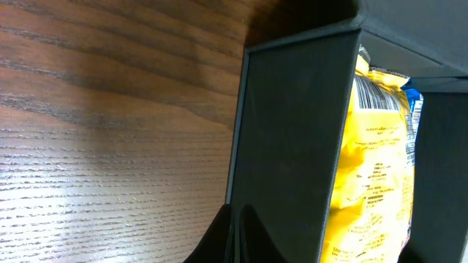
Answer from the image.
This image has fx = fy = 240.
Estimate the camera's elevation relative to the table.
It's 14.2cm up.

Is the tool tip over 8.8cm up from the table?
No

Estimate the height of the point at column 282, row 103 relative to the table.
It's 4.2cm up.

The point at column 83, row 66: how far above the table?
It's 0.0cm up.

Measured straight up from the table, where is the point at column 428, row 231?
Its height is 5.6cm.

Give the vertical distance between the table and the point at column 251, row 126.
Its height is 1.5cm.

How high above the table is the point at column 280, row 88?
Its height is 3.9cm.

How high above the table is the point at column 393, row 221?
Its height is 7.9cm.

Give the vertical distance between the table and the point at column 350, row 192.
Its height is 7.5cm.

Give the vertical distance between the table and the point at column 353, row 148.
Its height is 7.3cm.

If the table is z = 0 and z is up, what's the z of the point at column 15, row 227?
Its height is 0.0cm.

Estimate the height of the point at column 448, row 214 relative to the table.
It's 6.7cm up.

